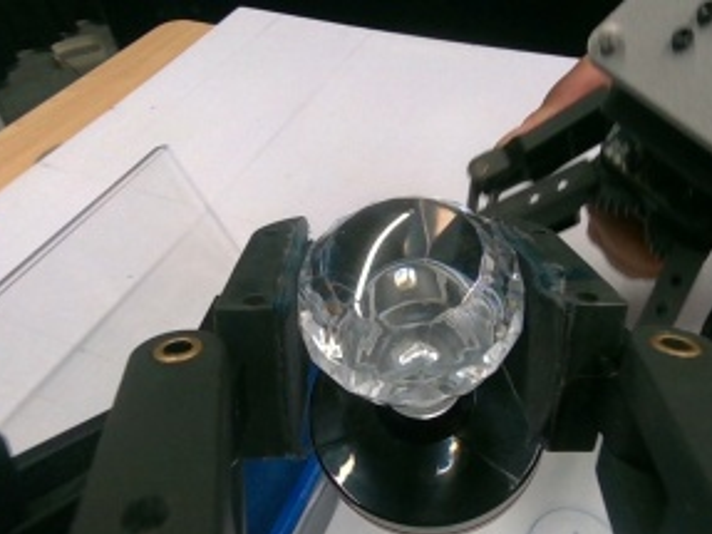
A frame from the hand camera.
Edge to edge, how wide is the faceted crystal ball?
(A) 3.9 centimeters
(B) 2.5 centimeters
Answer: (A)
